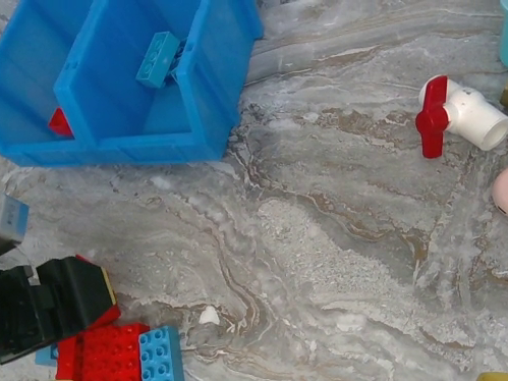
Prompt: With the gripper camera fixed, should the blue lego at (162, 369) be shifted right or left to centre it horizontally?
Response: right

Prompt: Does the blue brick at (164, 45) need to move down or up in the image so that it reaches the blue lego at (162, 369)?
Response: down

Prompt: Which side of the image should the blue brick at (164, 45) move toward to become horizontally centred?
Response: right

